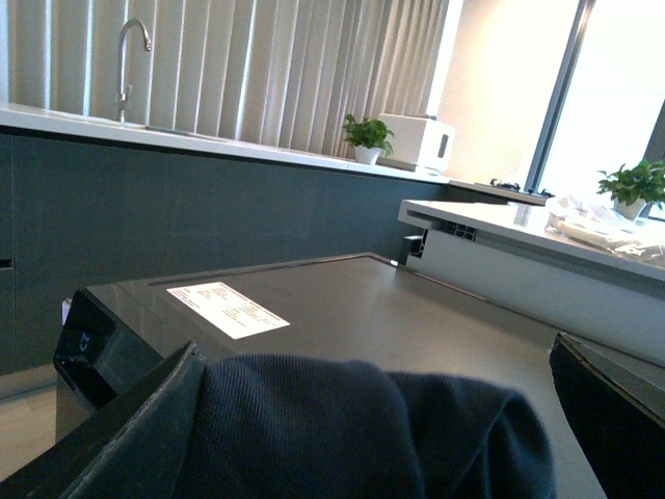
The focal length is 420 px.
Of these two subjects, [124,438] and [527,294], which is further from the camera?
[527,294]

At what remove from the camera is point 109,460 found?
6.5 cm

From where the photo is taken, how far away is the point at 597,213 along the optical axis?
0.736m

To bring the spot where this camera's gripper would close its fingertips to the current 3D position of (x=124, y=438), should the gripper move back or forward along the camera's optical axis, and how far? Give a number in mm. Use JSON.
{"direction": "back", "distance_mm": 32}

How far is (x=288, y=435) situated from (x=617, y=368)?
74mm

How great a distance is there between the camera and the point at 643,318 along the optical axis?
21.78 inches

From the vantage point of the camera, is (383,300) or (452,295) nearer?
(383,300)

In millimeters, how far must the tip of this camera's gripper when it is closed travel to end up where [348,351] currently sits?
295

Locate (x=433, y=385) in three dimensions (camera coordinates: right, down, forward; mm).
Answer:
(29, 38, 119)

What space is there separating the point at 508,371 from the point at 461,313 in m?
0.152

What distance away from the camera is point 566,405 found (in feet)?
0.307

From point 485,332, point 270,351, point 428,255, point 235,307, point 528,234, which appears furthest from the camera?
point 428,255

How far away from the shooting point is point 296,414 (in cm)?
10.2

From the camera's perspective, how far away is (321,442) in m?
0.100

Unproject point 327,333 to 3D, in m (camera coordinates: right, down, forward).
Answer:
(-0.005, 0.079, 0.417)

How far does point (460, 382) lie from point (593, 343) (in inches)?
21.22

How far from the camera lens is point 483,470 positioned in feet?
0.366

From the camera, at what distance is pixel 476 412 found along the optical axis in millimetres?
115

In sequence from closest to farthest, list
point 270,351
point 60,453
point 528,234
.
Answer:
point 60,453 → point 270,351 → point 528,234

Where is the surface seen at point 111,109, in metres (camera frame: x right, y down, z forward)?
(-0.838, -0.547, 1.552)

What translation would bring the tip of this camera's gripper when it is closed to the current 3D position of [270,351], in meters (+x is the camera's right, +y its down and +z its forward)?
(-0.062, 0.061, 0.255)

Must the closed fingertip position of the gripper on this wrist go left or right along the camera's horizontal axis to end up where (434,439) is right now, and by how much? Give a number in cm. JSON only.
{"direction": "right", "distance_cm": 2.0}

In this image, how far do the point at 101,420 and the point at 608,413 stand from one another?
0.311 feet

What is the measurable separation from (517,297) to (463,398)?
0.591m

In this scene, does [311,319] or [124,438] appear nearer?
[124,438]

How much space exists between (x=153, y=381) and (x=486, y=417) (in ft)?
0.286

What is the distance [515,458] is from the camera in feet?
0.392
